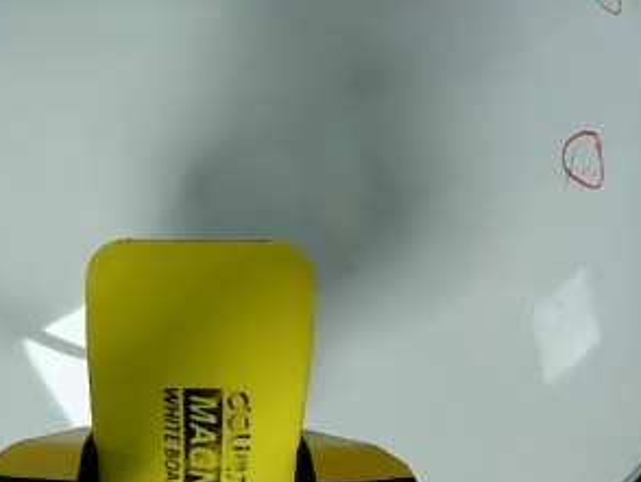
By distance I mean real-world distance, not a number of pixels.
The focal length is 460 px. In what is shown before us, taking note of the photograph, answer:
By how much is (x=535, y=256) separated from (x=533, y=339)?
42 mm

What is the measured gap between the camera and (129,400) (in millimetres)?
80

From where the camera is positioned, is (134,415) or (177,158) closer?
(134,415)

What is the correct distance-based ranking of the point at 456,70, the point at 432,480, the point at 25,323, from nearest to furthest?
the point at 25,323
the point at 456,70
the point at 432,480

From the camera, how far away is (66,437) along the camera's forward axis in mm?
81

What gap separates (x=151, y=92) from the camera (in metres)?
0.161

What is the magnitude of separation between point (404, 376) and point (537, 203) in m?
0.105

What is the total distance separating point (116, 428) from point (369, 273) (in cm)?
12.9

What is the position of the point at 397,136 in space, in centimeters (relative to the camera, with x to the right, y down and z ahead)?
(3.4, -4.3, 18.9)

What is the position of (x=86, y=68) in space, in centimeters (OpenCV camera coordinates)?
(-8.8, -6.9, 15.3)

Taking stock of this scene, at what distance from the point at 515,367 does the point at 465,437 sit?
1.69 inches

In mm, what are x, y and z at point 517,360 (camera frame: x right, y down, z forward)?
(106, 60, 219)

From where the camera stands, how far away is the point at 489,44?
198mm

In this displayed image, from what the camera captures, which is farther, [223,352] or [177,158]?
[177,158]

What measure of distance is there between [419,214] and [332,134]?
51 mm

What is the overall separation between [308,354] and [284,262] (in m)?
0.019

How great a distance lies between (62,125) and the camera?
0.501 feet

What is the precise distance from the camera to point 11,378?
156 mm

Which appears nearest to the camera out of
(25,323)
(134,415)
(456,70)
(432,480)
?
(134,415)

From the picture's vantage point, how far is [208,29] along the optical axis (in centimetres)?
16.4

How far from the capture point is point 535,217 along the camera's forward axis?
212mm

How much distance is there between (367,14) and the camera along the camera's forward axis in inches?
7.13

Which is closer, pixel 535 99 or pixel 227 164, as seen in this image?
pixel 227 164
